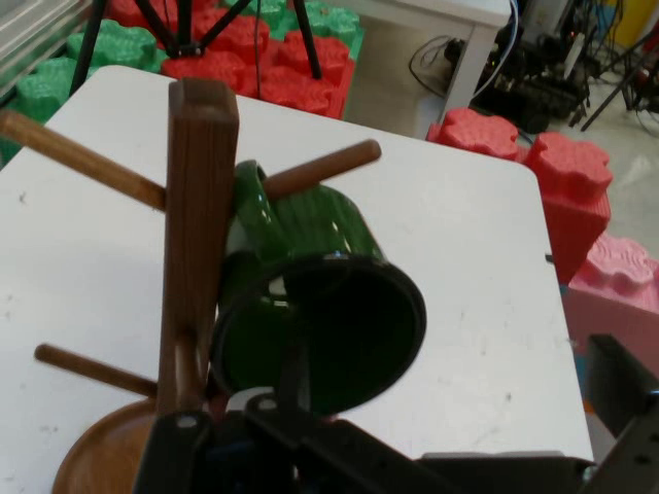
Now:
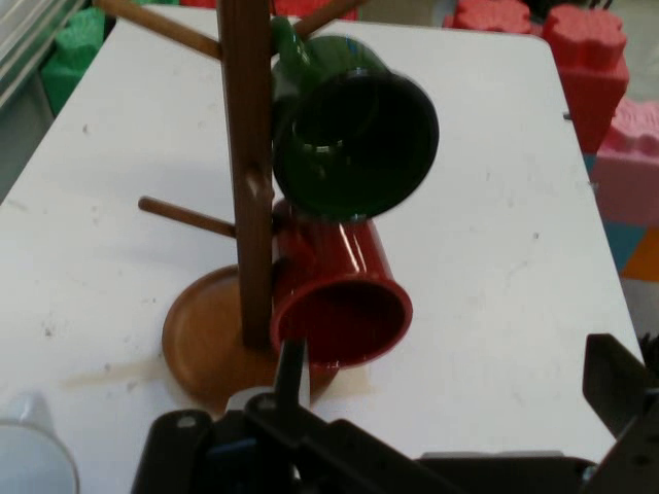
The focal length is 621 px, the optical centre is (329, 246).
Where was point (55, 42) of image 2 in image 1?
[16, 88]
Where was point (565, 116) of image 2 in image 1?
[548, 257]
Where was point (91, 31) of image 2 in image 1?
[57, 82]
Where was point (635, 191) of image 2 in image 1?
[603, 328]
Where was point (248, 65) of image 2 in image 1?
[198, 223]
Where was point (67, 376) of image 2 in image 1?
out of view
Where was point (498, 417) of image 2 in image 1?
out of view
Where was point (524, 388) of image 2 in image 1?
out of view
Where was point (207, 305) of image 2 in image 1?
[116, 447]
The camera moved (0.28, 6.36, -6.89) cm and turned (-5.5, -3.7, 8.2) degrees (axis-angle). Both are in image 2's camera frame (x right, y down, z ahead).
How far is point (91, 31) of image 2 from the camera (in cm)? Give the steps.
Same point in image 1: (57, 82)
Lens distortion: small
With the camera's turn undone = (57, 82) rotated by (5.5, 3.7, -8.2) degrees = (72, 60)
Parallax in y = 60 − 31 = 29 px
Pixels from centre = 60 − 246 = -186 px
Depth = (focal length × move down − pixels from centre × move ahead) / parallax = (621 × 6.36 − (-186) × (-6.89)) / 29 = (3949.56 − 1281.54) / 29 = 2668.02 / 29 = 92.0 cm
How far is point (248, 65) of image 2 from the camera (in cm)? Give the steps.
Same point in image 1: (198, 223)
Lens distortion: small
With the camera's turn undone = (198, 223) rotated by (5.5, 3.7, -8.2) degrees = (232, 180)
Parallax in y = 180 − 65 = 115 px
Pixels from centre = 180 − 246 = -66 px
Depth = (focal length × move down − pixels from centre × move ahead) / parallax = (621 × 6.36 − (-66) × (-6.89)) / 115 = (3949.56 − 454.74) / 115 = 3494.82 / 115 = 30.4 cm
